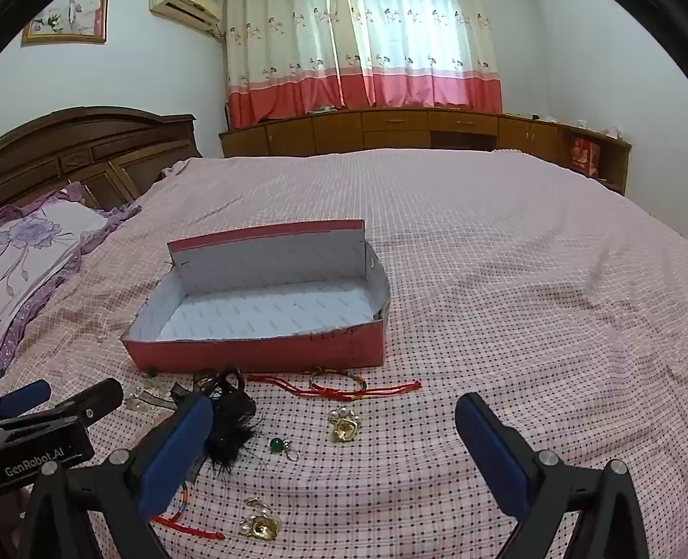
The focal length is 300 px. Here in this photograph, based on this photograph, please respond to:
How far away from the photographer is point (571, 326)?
0.259 meters

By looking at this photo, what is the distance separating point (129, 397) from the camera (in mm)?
224

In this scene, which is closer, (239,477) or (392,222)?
(239,477)

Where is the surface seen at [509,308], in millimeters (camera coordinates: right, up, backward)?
(186, -29, -295)

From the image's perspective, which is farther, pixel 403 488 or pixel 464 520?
pixel 403 488

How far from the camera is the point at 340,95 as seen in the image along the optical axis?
2.109 metres

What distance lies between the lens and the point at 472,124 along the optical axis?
1963 mm

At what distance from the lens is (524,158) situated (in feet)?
3.743

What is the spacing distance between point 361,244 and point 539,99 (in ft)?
9.710

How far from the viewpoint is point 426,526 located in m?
0.121

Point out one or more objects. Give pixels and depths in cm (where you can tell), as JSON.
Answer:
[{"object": "red cord bracelet", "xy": [336, 386]}, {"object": "green bead earring", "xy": [279, 445], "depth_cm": 18.5}, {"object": "gold brooch", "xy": [344, 428], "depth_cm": 20.1}]

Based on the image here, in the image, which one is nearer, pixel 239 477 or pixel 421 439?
pixel 239 477

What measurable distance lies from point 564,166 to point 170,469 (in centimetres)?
254.1

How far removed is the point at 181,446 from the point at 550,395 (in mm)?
256

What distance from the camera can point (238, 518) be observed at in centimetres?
13.5

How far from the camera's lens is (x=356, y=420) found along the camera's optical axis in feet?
0.674

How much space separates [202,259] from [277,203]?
0.376m

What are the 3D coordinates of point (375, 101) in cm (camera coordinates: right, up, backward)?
(28.0, 152.4, -219.0)
